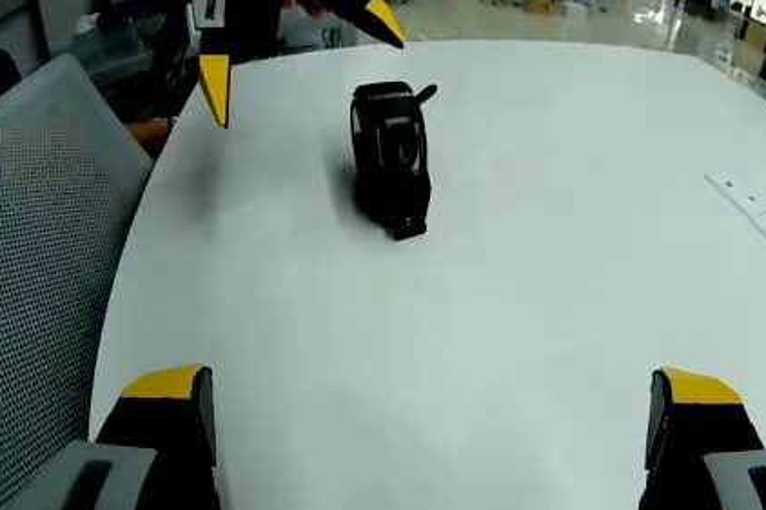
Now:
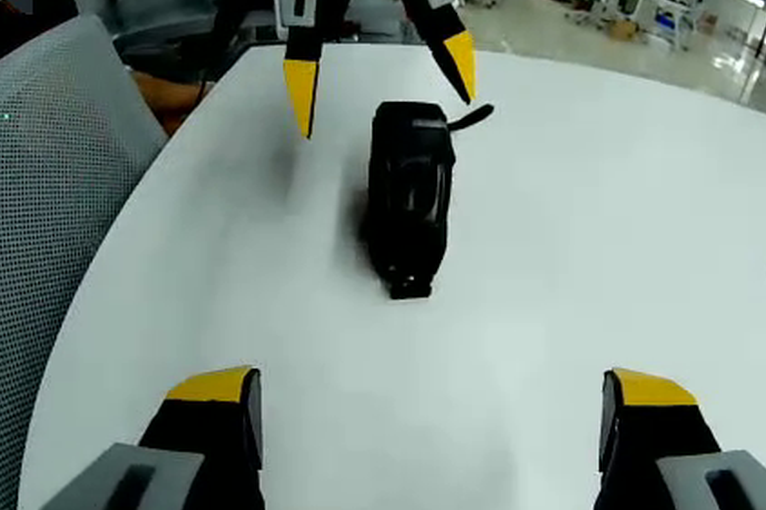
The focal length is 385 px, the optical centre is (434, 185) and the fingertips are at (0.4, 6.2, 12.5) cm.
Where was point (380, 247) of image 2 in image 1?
[376, 204]
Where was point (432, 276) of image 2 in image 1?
[425, 216]
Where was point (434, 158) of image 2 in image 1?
[411, 118]
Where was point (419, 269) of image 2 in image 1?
[414, 211]
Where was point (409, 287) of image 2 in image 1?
[409, 227]
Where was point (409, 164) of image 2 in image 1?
[393, 125]
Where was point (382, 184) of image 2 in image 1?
[372, 147]
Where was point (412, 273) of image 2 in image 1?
[409, 215]
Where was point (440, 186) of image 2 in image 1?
[419, 140]
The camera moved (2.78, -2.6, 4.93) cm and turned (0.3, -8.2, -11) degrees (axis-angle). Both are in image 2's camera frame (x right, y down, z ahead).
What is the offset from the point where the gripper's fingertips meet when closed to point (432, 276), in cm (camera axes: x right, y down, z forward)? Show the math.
Match in image 1: (425, 216)
Lens distortion: small
Corrected for the turn = (425, 216) rotated by (-0.3, 8.2, 11) degrees = (474, 221)
Parallax in y = 221 − 276 = -55 px
Pixels from centre = 221 − 185 = 36 px
Depth = (focal length × move down − pixels from centre × move ahead) ÷ parallax = (385 × (-2.6) − 36 × 4.93) ÷ (-55) = (-1001 − 177.48) ÷ (-55) = -1178.48 ÷ (-55) = 21.4 cm
Right of the camera = (x − centre x) × depth ÷ focal length = (432 − 434) × 21.4 ÷ 385 = -0.1 cm
Down from the camera = (y − centre y) × depth ÷ focal length = (276 − 185) × 21.4 ÷ 385 = 5.1 cm
From the fingertips = (right, down, depth) − fingertips = (-0.1, 5.1, 21.4) − (0.4, 6.2, 12.5) = (-0.5, -1.1, 8.9) cm
Would closing now pinch that exact spot? no
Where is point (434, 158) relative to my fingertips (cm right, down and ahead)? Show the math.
Match in image 1: (411, 118)
Lens distortion: small
Corrected for the turn = (411, 118) rotated by (-0.3, 8.2, 11) degrees = (479, 122)
Parallax in x = 479 − 434 = 45 px
Pixels from centre = 479 − 434 = 45 px
Depth = (focal length × move right − pixels from centre × move ahead) ÷ parallax = (385 × 2.78 − 45 × 4.93) ÷ 45 = (1070.3 − 221.85) ÷ 45 = 848.45 ÷ 45 = 18.9 cm
Right of the camera = (x − centre x) × depth ÷ focal length = (434 − 434) × 18.9 ÷ 385 = 0.0 cm
Down from the camera = (y − centre y) × depth ÷ focal length = (158 − 185) × 18.9 ÷ 385 = -1.3 cm
From the fingertips = (right, down, depth) − fingertips = (0.0, -1.3, 18.9) − (0.4, 6.2, 12.5) = (-0.4, -7.5, 6.4) cm
Would closing now pinch that exact spot? no
